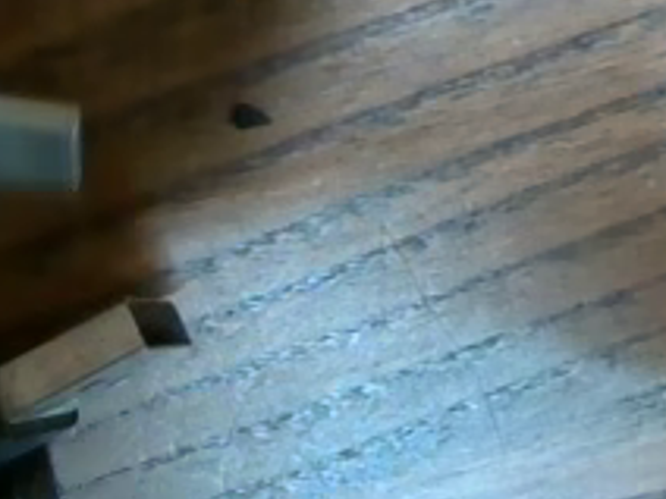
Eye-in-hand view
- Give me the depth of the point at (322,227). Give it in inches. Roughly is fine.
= 4
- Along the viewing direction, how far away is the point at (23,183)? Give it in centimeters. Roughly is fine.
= 8
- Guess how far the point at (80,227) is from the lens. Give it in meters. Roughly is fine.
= 0.09
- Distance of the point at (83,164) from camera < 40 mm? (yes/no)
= no
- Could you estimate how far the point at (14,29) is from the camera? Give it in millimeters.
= 79
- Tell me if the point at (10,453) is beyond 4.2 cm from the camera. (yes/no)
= yes
